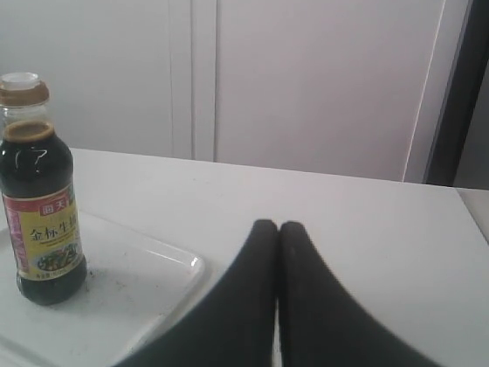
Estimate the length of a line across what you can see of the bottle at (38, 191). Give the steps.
Real span ≈ 23.3 cm
Endpoints: (23, 72), (53, 304)
Span in pixels = √((53 - 23)² + (304 - 72)²) = 234 px
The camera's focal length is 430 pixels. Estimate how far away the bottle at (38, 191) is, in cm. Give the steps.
Distance = focal length · real span / span in pixels = 430 · 23.3 / 234 = 42.8 cm
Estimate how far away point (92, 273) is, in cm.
49.2
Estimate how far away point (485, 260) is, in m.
0.57
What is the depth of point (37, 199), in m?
0.40
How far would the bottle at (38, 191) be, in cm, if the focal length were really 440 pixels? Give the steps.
Distance = focal length · real span / span in pixels = 440 · 23.3 / 234 = 43.8 cm
